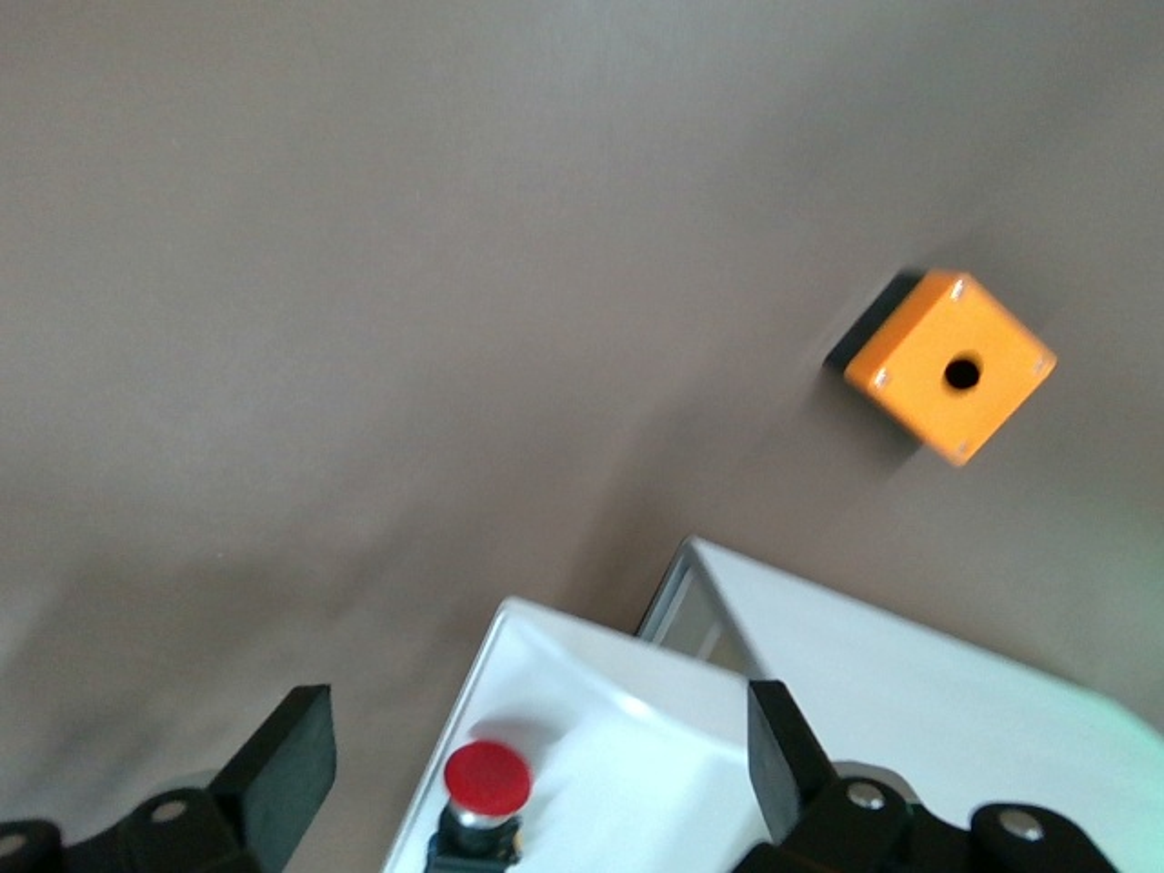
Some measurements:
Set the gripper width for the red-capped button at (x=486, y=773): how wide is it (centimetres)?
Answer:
roughly 3.6 cm
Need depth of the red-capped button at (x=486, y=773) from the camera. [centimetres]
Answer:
About 29.2 cm from the camera.
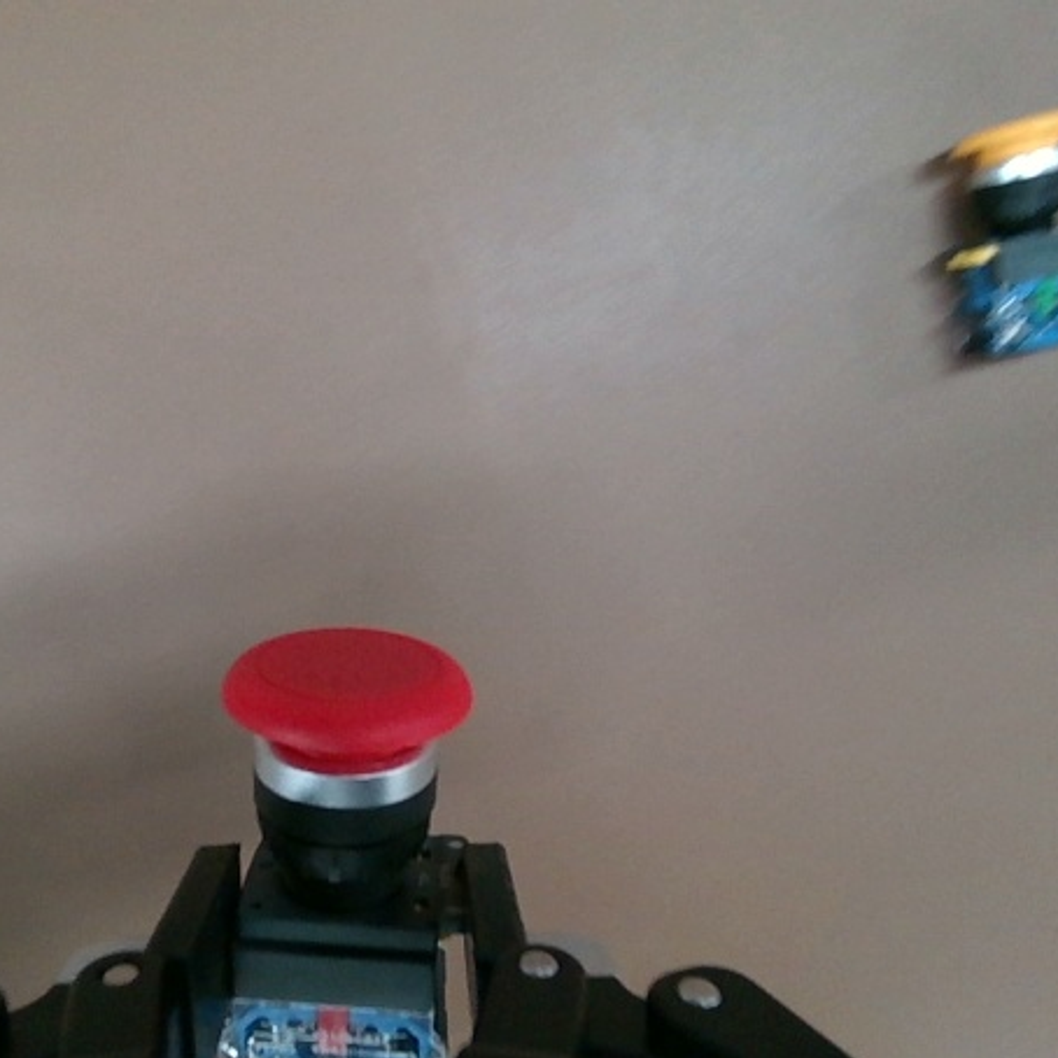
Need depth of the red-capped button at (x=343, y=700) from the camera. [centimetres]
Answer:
About 13.7 cm from the camera.
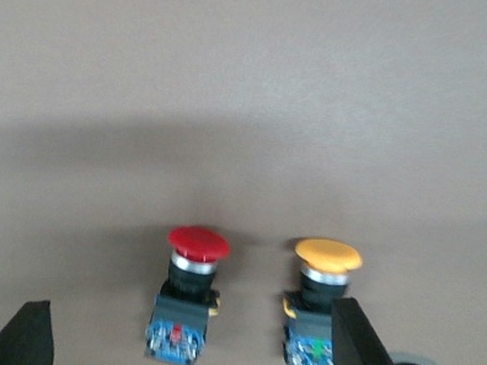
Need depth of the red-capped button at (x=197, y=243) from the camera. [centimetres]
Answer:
About 28.3 cm from the camera.
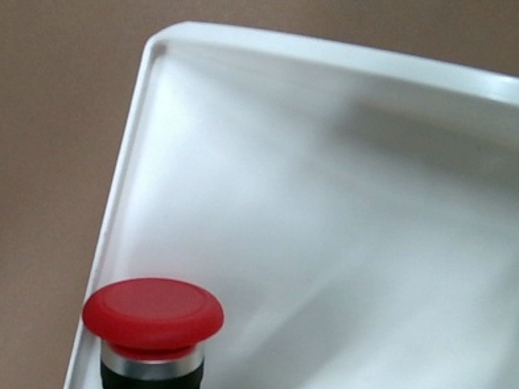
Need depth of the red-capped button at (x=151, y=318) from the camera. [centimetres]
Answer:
About 13.3 cm from the camera.
